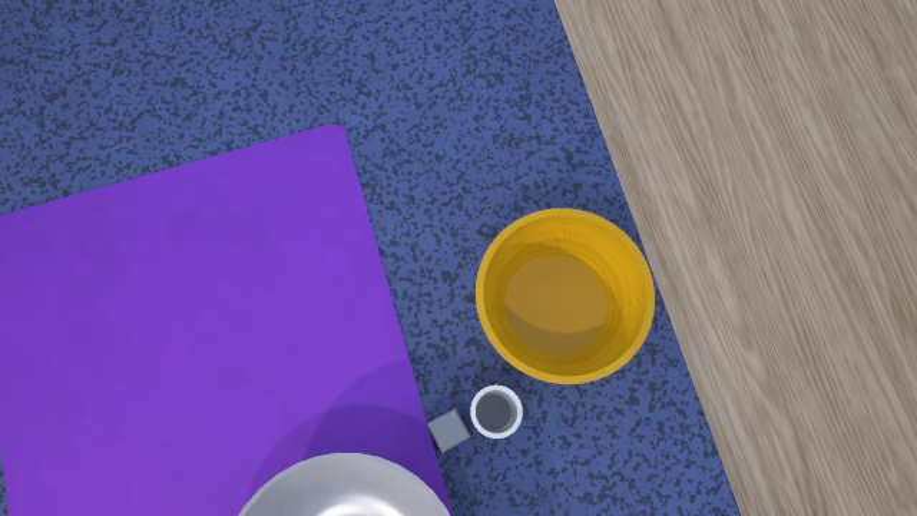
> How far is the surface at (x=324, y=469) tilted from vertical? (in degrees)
31
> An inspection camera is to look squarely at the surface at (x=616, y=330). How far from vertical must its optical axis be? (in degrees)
67
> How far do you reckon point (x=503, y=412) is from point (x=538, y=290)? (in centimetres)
8.5
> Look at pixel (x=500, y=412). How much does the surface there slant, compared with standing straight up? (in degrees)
89
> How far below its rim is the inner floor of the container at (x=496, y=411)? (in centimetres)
4.3
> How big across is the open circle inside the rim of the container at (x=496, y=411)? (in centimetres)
2.5
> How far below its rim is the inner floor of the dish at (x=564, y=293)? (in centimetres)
4.2
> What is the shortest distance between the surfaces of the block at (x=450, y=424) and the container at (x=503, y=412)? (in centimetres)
0.6
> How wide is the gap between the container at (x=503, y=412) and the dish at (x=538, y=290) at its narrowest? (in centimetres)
1.3
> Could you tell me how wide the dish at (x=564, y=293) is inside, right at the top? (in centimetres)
10.1
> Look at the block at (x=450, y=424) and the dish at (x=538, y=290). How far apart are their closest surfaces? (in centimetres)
4.7
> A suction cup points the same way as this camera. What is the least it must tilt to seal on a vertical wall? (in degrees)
76
